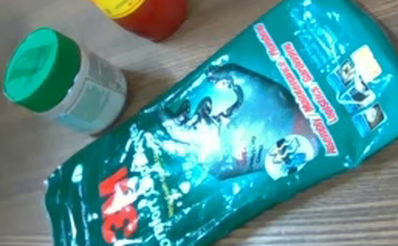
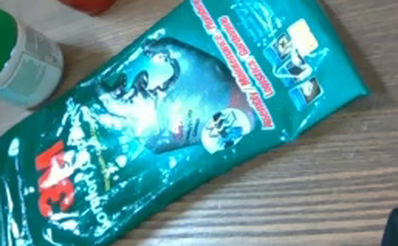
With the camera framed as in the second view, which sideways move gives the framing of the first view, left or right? left
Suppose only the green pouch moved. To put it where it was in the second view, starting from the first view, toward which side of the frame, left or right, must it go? left
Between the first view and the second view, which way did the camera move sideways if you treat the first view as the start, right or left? right
